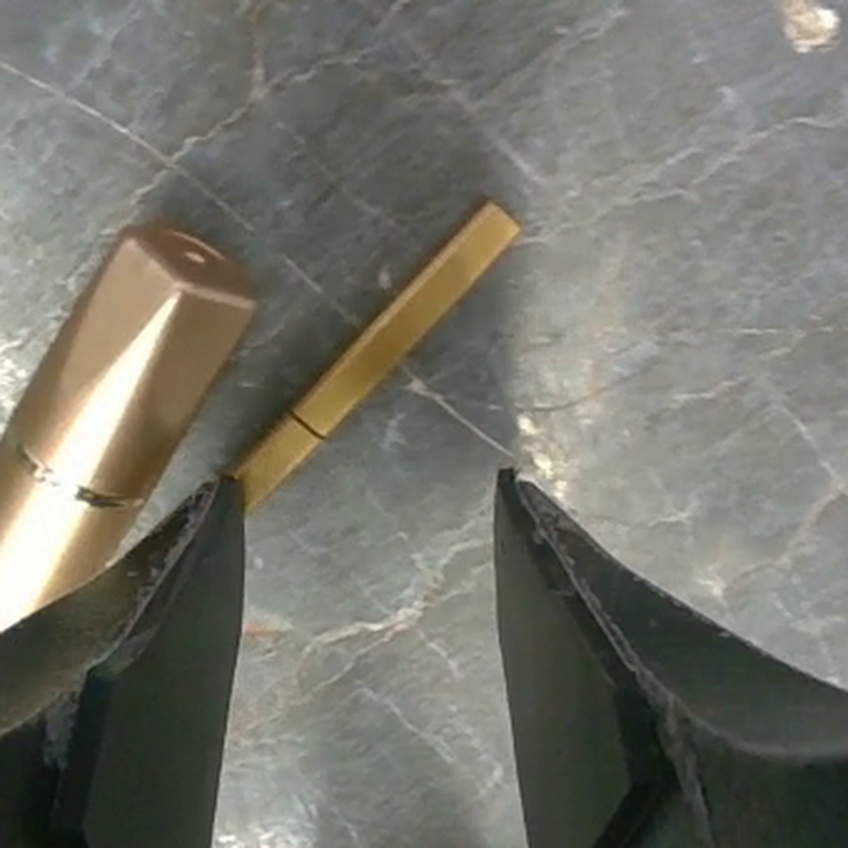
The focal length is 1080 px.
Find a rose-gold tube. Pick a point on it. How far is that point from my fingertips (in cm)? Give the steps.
Where the fingertips would meet: at (367, 504), depth ~ 15.0 cm
Rose-gold tube: at (153, 330), depth ~ 12.8 cm
Ahead = object depth - fingertip depth = 12.8 - 15.0 = -2.2 cm
Right of the fingertips ~ -2.5 cm
Down from the fingertips ~ -2.3 cm
Distance = sqrt(ahead**2 + right**2 + down**2) = sqrt((-2.2)**2 + (-2.5)**2 + (-2.3)**2) = 4.0 cm
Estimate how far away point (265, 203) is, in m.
0.145
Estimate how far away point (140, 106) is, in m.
0.139
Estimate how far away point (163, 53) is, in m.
0.137
